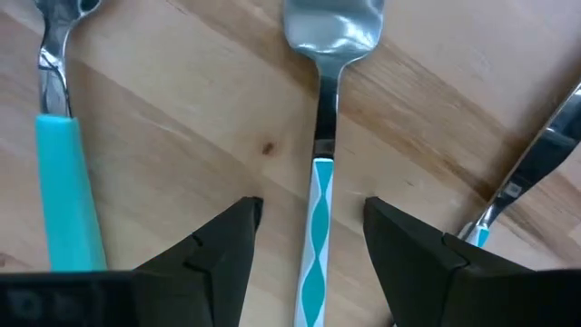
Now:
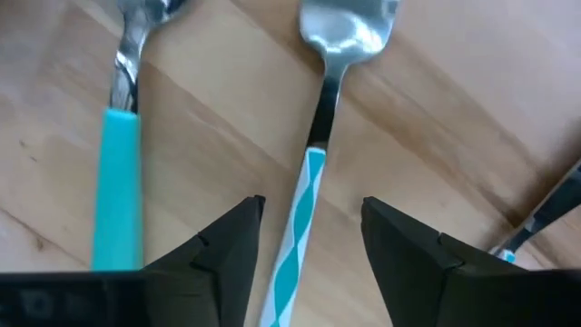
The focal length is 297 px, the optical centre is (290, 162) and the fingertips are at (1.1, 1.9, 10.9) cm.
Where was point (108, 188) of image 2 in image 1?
[52, 197]
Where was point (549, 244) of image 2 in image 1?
[525, 215]
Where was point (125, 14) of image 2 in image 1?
[45, 12]
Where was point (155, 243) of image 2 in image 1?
[117, 248]
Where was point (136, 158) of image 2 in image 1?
[81, 163]
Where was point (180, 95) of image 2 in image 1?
[119, 93]
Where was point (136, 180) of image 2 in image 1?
[83, 186]
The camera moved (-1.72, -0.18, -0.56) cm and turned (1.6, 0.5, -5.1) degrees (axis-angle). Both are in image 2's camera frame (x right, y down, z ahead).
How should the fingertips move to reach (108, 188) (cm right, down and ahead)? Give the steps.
Same point in image 1: (52, 197)
Lens distortion: small
With the camera's turn undone = (52, 197) rotated by (-1.6, -0.5, 5.1) degrees = (44, 184)
Parallax in x = 44 − 108 = -64 px
Pixels from centre = 44 − 290 = -246 px
Depth = (focal length × move right − pixels from centre × move ahead) / parallax = (297 × (-1.72) − (-246) × (-0.56)) / (-64) = (-510.84 − 137.76) / (-64) = -648.6 / (-64) = 10.1 cm
Right of the camera = (x − centre x) × depth / focal length = (108 − 290) × 10.1 / 297 = -6.2 cm
Down from the camera = (y − centre y) × depth / focal length = (188 − 162) × 10.1 / 297 = 0.9 cm
From the fingertips = (right, down, depth) − fingertips = (-6.2, 0.9, 10.1) − (1.1, 1.9, 10.9) = (-7.3, -1.0, -0.8) cm
Between the fingers? no
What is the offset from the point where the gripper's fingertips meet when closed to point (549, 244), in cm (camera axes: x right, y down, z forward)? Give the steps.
Same point in image 1: (525, 215)
Lens distortion: small
With the camera's turn undone = (525, 215) rotated by (-1.6, -0.5, 5.1) degrees = (516, 244)
Parallax in x = 516 − 549 = -33 px
Pixels from centre = 516 − 290 = 226 px
Depth = (focal length × move right − pixels from centre × move ahead) / parallax = (297 × (-1.72) − 226 × (-0.56)) / (-33) = (-510.84 − (-126.56)) / (-33) = -384.28 / (-33) = 11.6 cm
Right of the camera ≈ 10.3 cm
Down from the camera ≈ 3.3 cm
From the fingertips = (right, down, depth) − fingertips = (10.3, 3.3, 11.6) − (1.1, 1.9, 10.9) = (9.2, 1.4, 0.7) cm
Between the fingers? no
